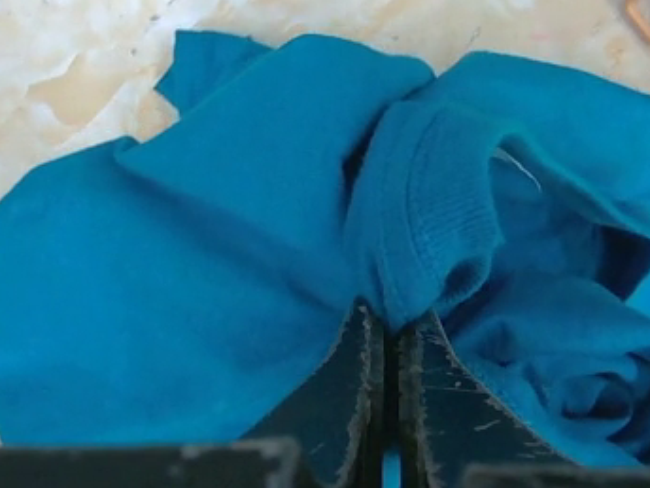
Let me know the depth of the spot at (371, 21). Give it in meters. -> 0.353
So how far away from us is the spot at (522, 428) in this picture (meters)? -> 0.084
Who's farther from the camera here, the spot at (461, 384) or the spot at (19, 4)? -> spot at (19, 4)
